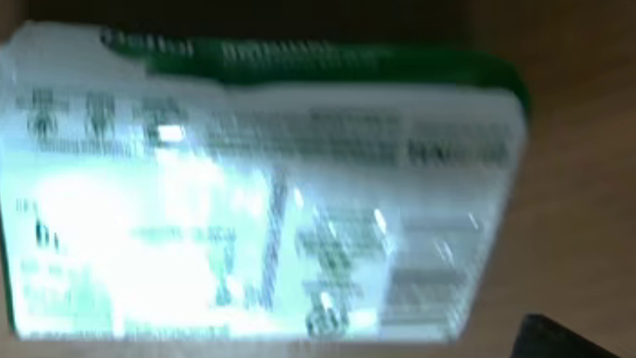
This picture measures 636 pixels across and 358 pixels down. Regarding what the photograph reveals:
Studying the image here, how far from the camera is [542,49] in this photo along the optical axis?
0.409 ft

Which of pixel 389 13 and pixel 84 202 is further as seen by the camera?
pixel 389 13

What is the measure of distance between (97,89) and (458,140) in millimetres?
57

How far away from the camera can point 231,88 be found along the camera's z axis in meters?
0.089

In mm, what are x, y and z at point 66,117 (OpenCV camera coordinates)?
(-37, -9, 83)

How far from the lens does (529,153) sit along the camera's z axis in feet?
0.445

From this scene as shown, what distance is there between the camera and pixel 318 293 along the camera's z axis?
0.106m

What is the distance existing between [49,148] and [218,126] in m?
0.026

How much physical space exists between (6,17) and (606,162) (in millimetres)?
129

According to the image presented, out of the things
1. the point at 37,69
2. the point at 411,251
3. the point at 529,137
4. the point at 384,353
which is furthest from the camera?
the point at 384,353

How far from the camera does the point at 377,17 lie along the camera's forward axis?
11.6 centimetres

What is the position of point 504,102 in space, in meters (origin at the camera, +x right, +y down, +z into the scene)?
(0.029, -0.012, 0.099)

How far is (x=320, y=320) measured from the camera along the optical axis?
4.29 inches

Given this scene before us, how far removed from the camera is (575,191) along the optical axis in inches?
5.60

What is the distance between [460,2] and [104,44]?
6.8cm

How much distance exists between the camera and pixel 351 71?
9.6 centimetres

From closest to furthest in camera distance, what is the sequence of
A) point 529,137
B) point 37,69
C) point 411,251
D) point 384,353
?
point 37,69 < point 411,251 < point 529,137 < point 384,353

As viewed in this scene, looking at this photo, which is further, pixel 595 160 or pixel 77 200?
pixel 595 160

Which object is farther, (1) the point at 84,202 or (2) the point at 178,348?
(2) the point at 178,348

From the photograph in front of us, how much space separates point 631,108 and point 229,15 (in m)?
0.086

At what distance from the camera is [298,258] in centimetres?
10.1

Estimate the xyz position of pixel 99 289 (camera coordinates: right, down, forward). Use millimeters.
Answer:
(-38, 19, 98)

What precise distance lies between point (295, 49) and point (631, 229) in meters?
0.097
